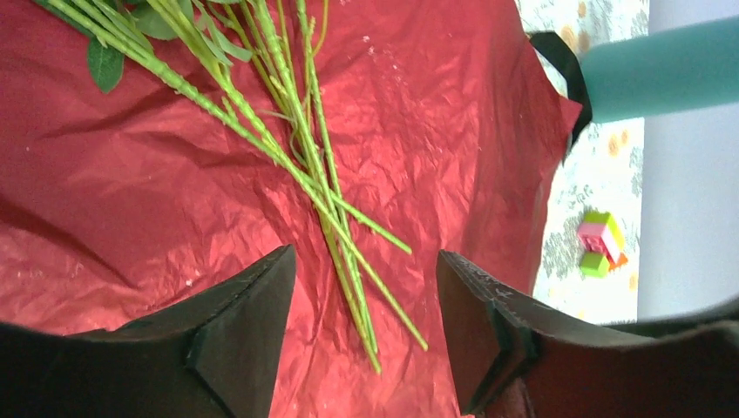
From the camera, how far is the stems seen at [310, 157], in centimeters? 25.6 cm.
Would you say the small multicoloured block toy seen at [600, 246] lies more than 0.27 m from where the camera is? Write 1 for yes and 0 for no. 1
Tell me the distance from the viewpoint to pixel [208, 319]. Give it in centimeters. 7.9 cm.
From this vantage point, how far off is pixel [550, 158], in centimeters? 43.6 cm.
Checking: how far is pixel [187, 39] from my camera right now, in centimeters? 18.4 cm.
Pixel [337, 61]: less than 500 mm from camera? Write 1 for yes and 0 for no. 1
